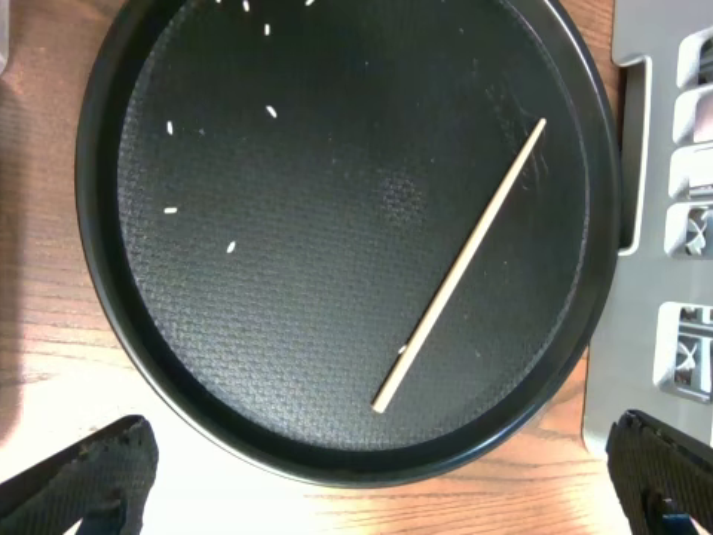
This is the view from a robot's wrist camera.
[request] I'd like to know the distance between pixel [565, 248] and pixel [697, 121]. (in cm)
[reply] 12.5 centimetres
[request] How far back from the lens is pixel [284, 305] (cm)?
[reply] 28.9 centimetres
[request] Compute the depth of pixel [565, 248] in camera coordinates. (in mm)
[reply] 364 millimetres
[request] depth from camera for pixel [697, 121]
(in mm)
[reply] 322 millimetres
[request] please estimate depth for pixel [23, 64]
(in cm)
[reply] 24.0 centimetres
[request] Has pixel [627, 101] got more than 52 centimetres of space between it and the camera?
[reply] No
